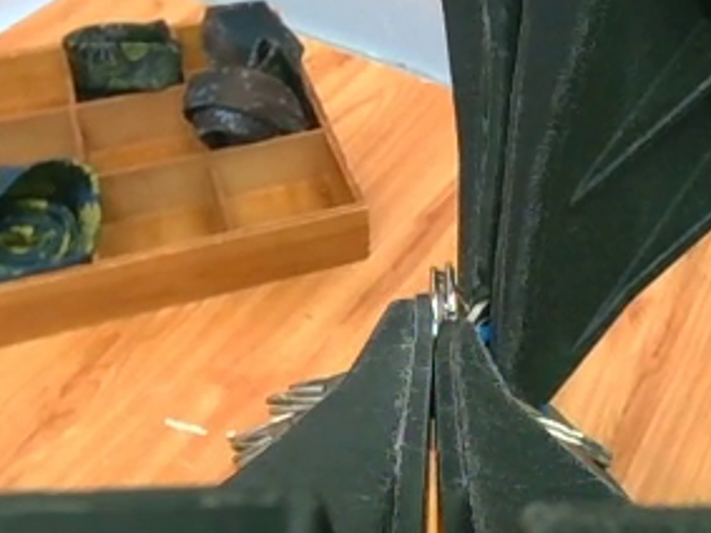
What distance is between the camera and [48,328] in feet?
2.093

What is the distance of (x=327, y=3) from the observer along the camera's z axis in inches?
36.05

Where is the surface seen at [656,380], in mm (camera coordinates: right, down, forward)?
(188, 71, 602)

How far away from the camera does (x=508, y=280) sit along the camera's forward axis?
0.530 ft

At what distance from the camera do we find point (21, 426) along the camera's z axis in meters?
0.595

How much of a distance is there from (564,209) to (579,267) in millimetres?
11

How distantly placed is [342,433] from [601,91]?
88 mm

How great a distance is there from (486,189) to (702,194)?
0.141 ft

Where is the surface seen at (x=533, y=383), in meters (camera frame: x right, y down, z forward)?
(0.030, 0.020, 0.165)

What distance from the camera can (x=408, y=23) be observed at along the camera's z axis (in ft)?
2.889

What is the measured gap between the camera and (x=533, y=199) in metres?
0.157

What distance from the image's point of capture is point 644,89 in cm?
16.4

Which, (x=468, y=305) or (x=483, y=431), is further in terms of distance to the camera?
(x=468, y=305)

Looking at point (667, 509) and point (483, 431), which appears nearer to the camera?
point (667, 509)

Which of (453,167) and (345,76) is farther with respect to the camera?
(345,76)

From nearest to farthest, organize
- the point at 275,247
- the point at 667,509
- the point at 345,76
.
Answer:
the point at 667,509 → the point at 275,247 → the point at 345,76

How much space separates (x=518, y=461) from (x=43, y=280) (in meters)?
0.559

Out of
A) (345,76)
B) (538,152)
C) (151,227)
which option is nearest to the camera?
(538,152)

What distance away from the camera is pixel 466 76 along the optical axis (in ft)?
0.555

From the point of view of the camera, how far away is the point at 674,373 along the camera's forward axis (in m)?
0.604

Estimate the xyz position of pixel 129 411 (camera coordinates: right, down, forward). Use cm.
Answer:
(-13.3, 8.5, 60.0)

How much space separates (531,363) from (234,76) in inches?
21.80

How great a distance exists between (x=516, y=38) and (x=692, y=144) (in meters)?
0.040
